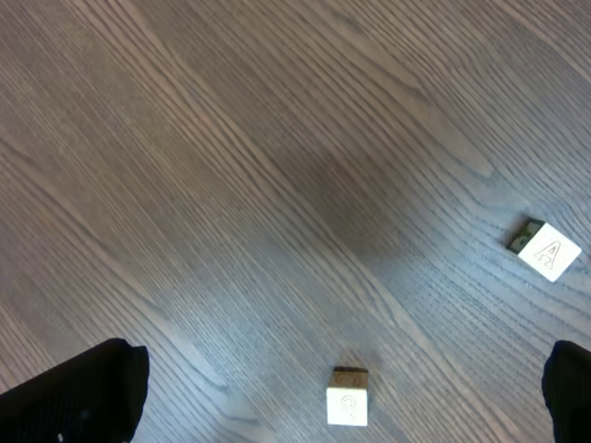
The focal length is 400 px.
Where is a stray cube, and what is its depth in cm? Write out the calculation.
Pixel: (346, 391)
Opposite edges: (326, 398), (366, 398)
Size in pixels = 366 - 326 = 40 px
Real size ~ 3.0 cm
Distance from the camera = focal length * real size / size in pixels = 400 * 3.0 / 40 = 30.0 cm
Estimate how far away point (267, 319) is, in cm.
33.5
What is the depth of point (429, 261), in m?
0.31
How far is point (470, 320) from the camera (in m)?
0.31
